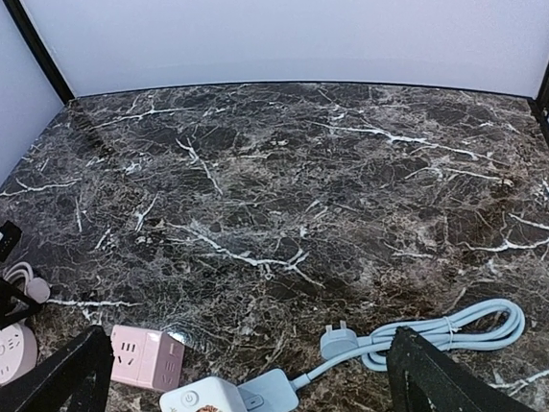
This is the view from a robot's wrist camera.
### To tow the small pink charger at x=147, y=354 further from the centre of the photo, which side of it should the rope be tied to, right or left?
left

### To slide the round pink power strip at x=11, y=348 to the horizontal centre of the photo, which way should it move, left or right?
right

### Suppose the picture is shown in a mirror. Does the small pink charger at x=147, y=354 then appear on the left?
no

